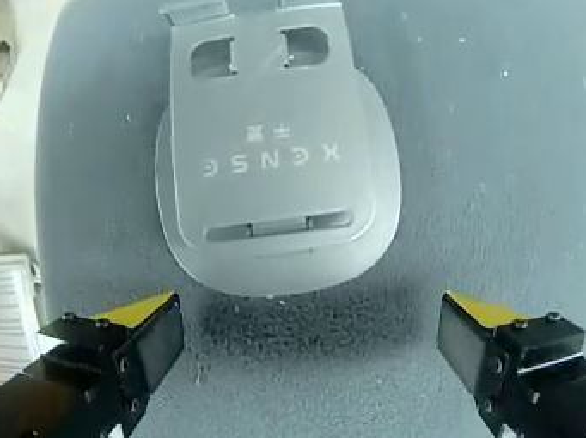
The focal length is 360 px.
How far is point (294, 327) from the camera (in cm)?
11.8
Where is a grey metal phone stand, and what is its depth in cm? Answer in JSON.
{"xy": [275, 153], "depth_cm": 10.6}
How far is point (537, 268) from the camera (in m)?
0.122
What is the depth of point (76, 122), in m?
0.128
